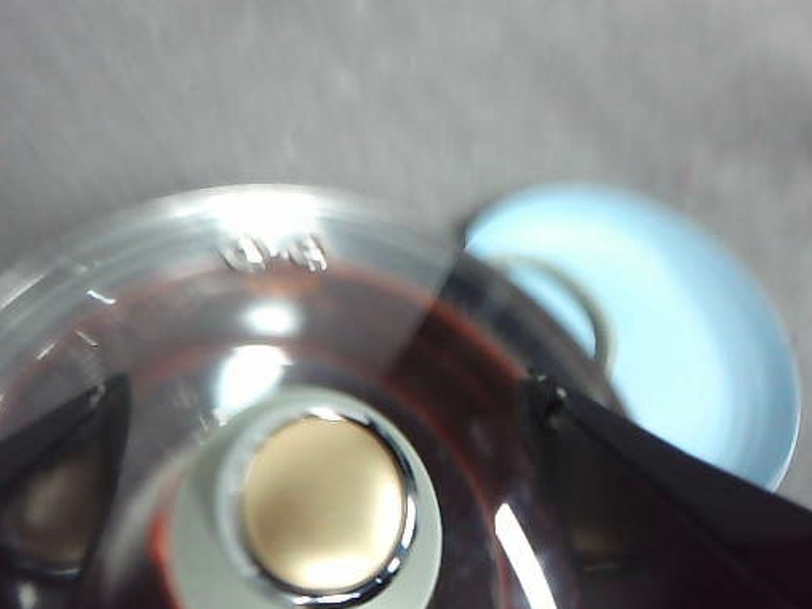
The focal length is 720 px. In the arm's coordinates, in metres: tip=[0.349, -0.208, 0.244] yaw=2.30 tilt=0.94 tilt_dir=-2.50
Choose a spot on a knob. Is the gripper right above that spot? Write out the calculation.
Knob: pixel (323, 505)
Spot straight below the gripper: (307, 457)
Offset right in the picture ≈ 0.003 m
Offset up in the picture ≈ -0.011 m
Picture right, in the arm's axes = (cos(yaw), sin(yaw)) = (cos(2.30), sin(2.30)) = (-0.666, 0.746)
Picture up, in the arm's axes = (-sin(yaw), cos(yaw)) = (-0.746, -0.666)
Move = offset right × picture right + offset up × picture up = 0.003 × (-0.666, 0.746) + (-0.011) × (-0.746, -0.666) = (0.006, 0.010) m
Target = tip + move = (0.349, -0.208) + (0.006, 0.010) = (0.355, -0.198) m
Distance to move = √(0.006² + 0.010²) = 0.012 m
Lined up (within 0.02 m)? 0.012 < 0.02, so yes
